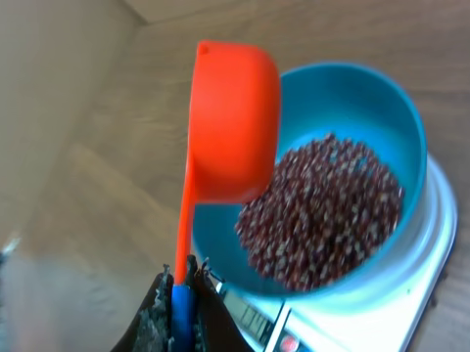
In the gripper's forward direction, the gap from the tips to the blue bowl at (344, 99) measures 0.166 metres.
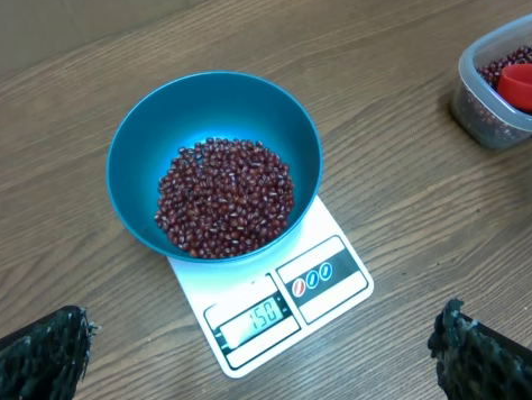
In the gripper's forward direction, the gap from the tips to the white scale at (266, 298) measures 0.179 metres.
